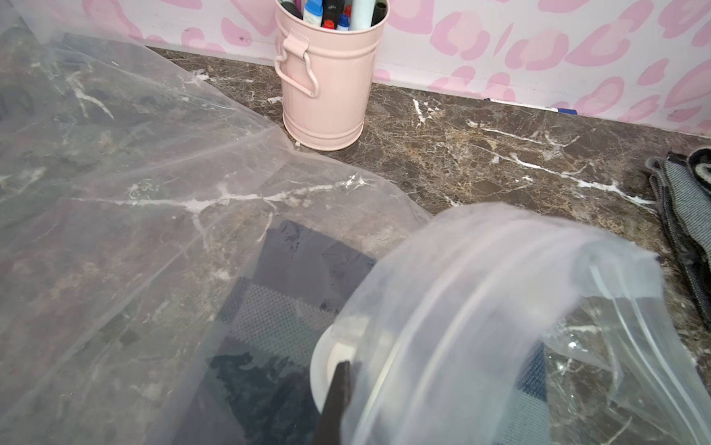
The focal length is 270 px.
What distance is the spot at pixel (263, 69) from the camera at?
Approx. 33.4 cm
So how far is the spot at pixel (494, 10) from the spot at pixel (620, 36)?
Approx. 16.9 cm
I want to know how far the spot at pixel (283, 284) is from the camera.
Approx. 21.9 cm
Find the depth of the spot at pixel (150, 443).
Approx. 16.4 cm
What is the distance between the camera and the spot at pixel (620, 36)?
Approx. 34.1 cm
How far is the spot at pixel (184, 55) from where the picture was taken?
Approx. 32.3 cm
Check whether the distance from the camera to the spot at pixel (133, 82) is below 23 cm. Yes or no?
No
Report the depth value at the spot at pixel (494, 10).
Approx. 31.9 cm
